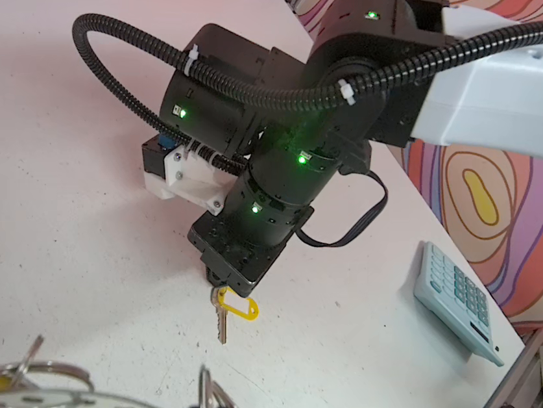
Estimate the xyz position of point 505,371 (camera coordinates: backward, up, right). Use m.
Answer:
(-0.664, -0.214, 0.314)

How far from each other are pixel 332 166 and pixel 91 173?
25.5 centimetres

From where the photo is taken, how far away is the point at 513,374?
66.9 centimetres

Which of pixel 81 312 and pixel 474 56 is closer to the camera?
pixel 474 56

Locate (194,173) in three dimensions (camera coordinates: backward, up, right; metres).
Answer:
(-0.376, 0.025, -0.069)

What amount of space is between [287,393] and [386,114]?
0.29 metres

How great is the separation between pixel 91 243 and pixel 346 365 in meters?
0.30

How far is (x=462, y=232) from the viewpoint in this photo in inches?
32.87

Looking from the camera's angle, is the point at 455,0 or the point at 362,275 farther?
the point at 455,0

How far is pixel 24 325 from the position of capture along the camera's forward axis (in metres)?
0.32

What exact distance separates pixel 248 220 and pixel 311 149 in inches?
3.17

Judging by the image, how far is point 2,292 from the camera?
32.0cm

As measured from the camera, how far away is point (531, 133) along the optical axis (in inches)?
10.17

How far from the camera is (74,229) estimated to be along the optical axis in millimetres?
382

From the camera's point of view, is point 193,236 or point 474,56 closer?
point 474,56

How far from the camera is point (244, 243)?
1.144 feet

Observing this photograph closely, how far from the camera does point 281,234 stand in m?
0.34
